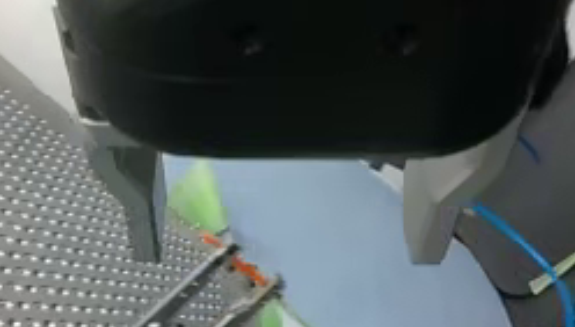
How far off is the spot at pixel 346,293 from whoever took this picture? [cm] Approx. 93.1 centimetres.
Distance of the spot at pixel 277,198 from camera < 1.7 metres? Yes.
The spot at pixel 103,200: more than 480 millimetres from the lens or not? Yes.
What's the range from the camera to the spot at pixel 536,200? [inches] Approx. 51.8 inches.
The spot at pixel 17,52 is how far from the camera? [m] Approx. 1.144 metres.
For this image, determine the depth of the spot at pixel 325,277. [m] Approx. 0.927 metres.
